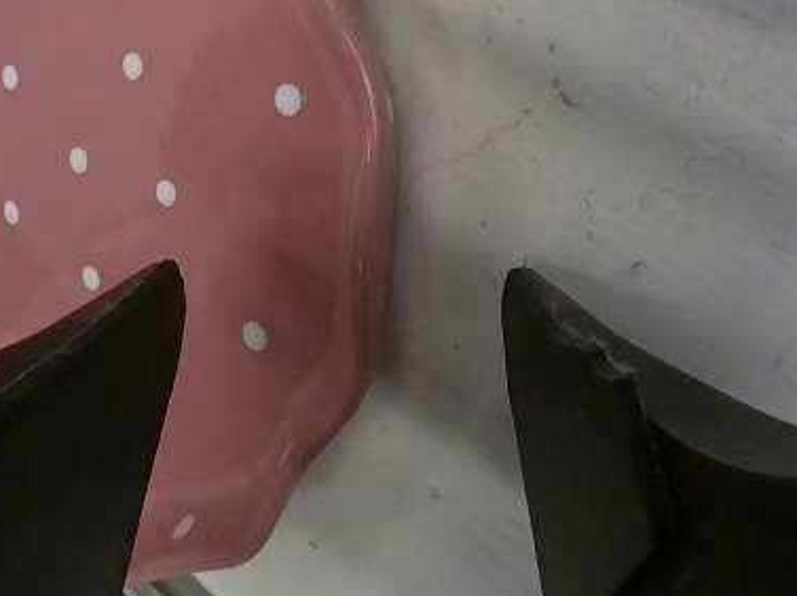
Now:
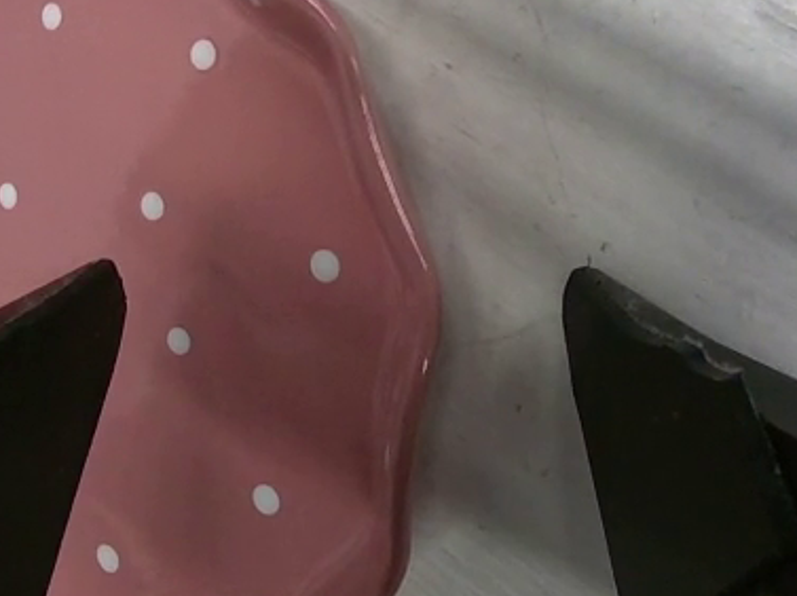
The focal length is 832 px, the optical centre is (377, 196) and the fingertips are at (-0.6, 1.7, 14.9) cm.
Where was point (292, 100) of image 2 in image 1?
out of view
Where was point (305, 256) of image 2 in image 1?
[271, 95]
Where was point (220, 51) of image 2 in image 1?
out of view
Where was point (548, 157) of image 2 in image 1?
out of view
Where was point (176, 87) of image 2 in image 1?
out of view
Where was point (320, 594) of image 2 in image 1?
[304, 416]
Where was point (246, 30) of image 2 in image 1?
out of view
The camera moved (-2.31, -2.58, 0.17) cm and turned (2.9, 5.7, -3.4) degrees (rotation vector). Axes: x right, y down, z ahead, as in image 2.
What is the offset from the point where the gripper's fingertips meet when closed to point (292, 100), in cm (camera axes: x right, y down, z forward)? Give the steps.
Same point in image 1: out of view, so can't triangulate
Estimated depth ≈ 16.5 cm
Right of the camera = (x - centre x) · depth / focal length = (292 - 377) · 16.5 / 832 = -1.7 cm
Down from the camera = (y - centre y) · depth / focal length = (100 - 196) · 16.5 / 832 = -1.9 cm
Offset = (right, down, depth) - fingertips = (-1.7, -1.9, 16.5) - (-0.6, 1.7, 14.9) = (-1.1, -3.6, 1.6) cm
Between the fingers? no
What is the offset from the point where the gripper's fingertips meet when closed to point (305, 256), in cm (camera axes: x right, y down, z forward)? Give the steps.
Same point in image 1: (271, 95)
Lens distortion: small
Corrected for the turn = (271, 95) rotated by (-2.9, -5.7, 3.4) degrees = (191, 127)
Disparity in y = 127 - 256 = -129 px
Pixels from centre = 127 - 196 = -69 px
Depth = (focal length · move down - pixels from centre · move ahead) / disparity = (832 · (-2.58) - (-69) · 0.17) / (-129) = (-2146.56 - (-11.73)) / (-129) = -2134.83 / (-129) = 16.5 cm
Right of the camera = (x - centre x) · depth / focal length = (305 - 377) · 16.5 / 832 = -1.4 cm
Down from the camera = (y - centre y) · depth / focal length = (256 - 196) · 16.5 / 832 = 1.2 cm
Offset = (right, down, depth) - fingertips = (-1.4, 1.2, 16.5) - (-0.6, 1.7, 14.9) = (-0.8, -0.5, 1.6) cm
Between the fingers? maybe
